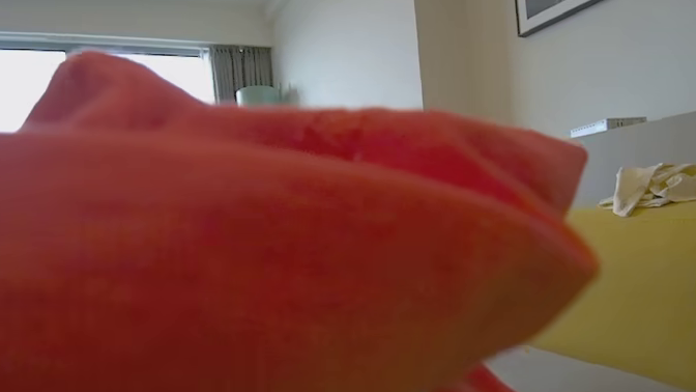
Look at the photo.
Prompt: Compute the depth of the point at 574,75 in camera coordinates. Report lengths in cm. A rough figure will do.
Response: 186 centimetres.

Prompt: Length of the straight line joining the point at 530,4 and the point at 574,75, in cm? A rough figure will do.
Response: Around 36 centimetres, point to point.

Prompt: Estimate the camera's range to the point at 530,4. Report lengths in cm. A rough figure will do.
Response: Its depth is about 200 centimetres.

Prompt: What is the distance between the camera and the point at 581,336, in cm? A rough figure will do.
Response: That's 108 centimetres.

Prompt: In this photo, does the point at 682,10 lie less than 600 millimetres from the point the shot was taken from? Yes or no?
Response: no

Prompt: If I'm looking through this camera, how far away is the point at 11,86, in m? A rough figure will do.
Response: 3.18 metres or so.

